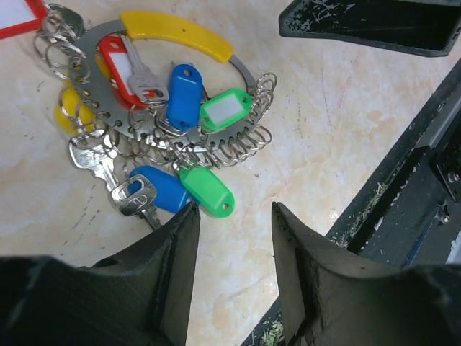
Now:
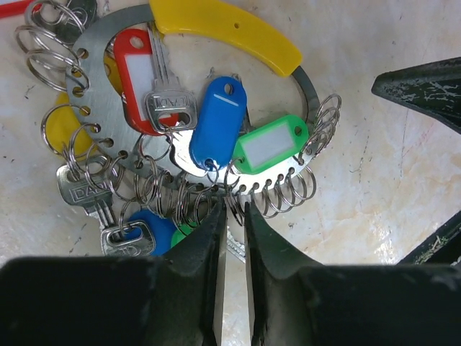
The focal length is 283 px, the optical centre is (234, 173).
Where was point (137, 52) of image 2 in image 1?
[117, 51]
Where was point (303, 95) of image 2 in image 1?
[242, 76]
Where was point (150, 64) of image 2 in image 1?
[127, 58]
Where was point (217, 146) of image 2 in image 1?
[186, 112]
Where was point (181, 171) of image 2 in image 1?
[164, 133]
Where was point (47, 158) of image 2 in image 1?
[59, 134]
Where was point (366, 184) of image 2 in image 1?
[307, 139]
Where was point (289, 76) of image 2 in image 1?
[228, 62]
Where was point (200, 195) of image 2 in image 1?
[182, 151]
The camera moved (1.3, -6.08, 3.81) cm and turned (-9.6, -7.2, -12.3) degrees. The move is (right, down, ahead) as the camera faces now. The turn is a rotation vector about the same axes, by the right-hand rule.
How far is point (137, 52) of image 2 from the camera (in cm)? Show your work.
Match in image 1: (117, 51)
Lens distortion: small
Corrected for the turn = (117, 51) rotated by (9.6, 7.2, 12.3) degrees = (182, -24)
Shift in y = -24 − 52 = -76 px
Pixels from centre = -24 − 173 = -197 px
Depth = (focal length × move down − pixels from centre × move ahead) / shift = (283 × (-6.08) − (-197) × 3.81) / (-76) = (-1720.64 − (-750.57)) / (-76) = -970.07 / (-76) = 12.8 cm
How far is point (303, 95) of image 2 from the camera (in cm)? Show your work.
Match in image 1: (242, 76)
Lens distortion: small
Corrected for the turn = (242, 76) rotated by (9.6, 7.2, 12.3) degrees = (308, 26)
Shift in y = 26 − 95 = -69 px
Pixels from centre = 26 − 173 = -147 px
Depth = (focal length × move down − pixels from centre × move ahead) / shift = (283 × (-6.08) − (-147) × 3.81) / (-69) = (-1720.64 − (-560.07)) / (-69) = -1160.57 / (-69) = 16.8 cm
